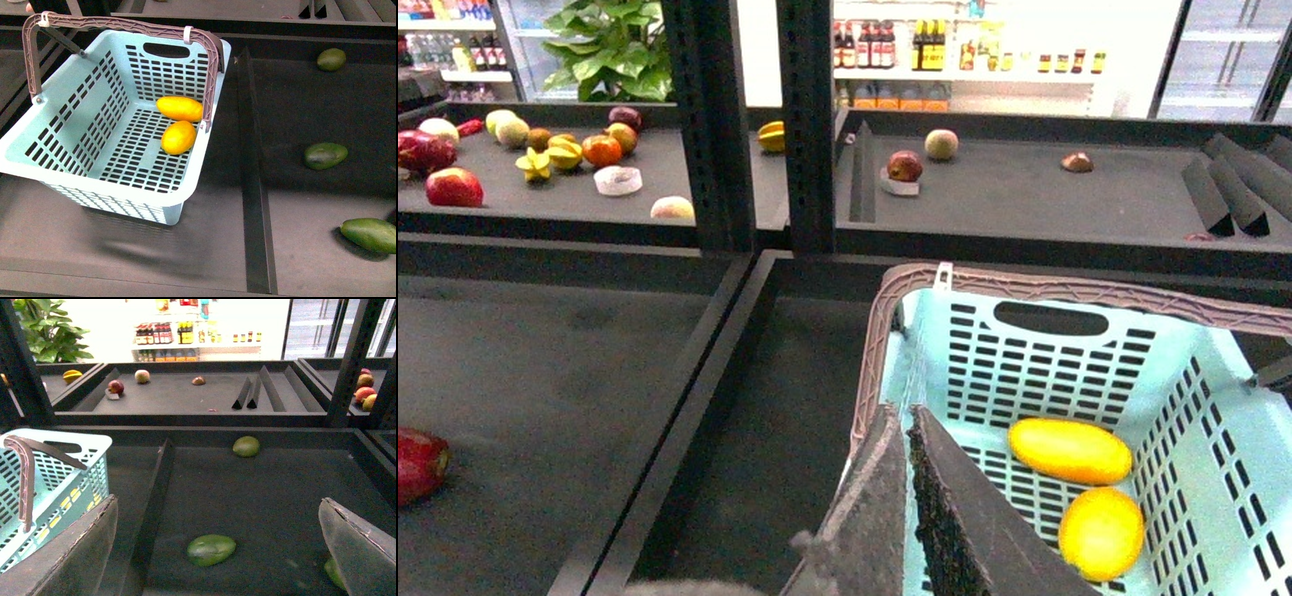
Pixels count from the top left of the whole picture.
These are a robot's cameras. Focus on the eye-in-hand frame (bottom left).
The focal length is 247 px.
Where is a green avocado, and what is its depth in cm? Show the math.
Location: (212, 550)
Edge pixels: (189, 556), (235, 541)
Size in the image = √((235 - 189)² + (556 - 541)²) = 48 px
Physical size ≈ 10.0 cm
Distance from the camera = focal length · physical size / size in the image = 247 · 10.0 / 48 = 51.5 cm
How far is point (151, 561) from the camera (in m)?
0.516
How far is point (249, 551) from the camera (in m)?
0.526
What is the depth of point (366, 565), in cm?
7.5
